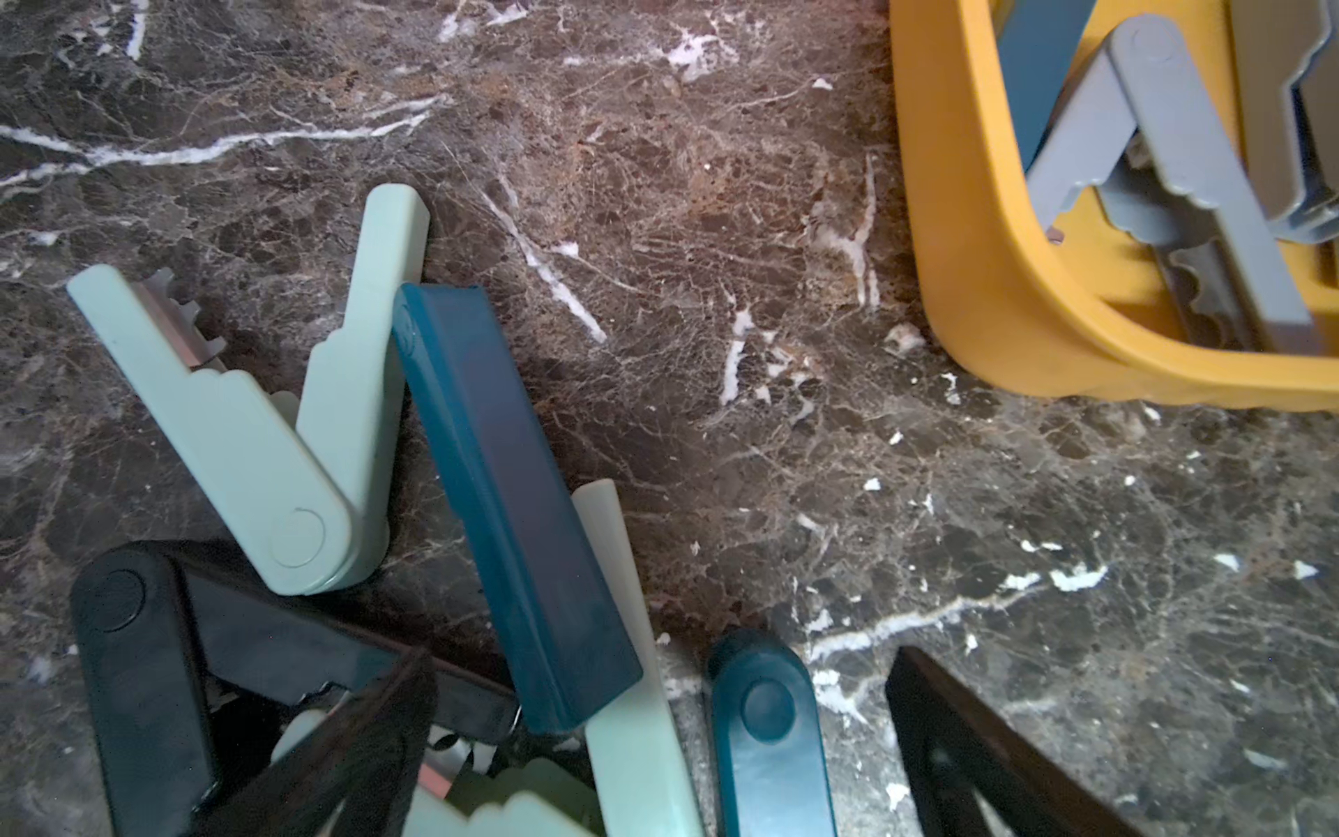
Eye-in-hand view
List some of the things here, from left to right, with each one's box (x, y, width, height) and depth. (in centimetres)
1. light green plastic clip: [68, 184, 360, 411]; 14.8 cm
2. dark teal plastic clip: [393, 285, 249, 449]; 12.3 cm
3. light green plastic clip: [573, 479, 131, 358]; 13.7 cm
4. dark teal plastic clip: [707, 630, 129, 207]; 13.4 cm
5. yellow plastic bin: [890, 0, 449, 411]; 11.6 cm
6. dark teal plastic clip: [997, 0, 99, 172]; 19.2 cm
7. gray plastic clip: [1027, 15, 297, 340]; 18.6 cm

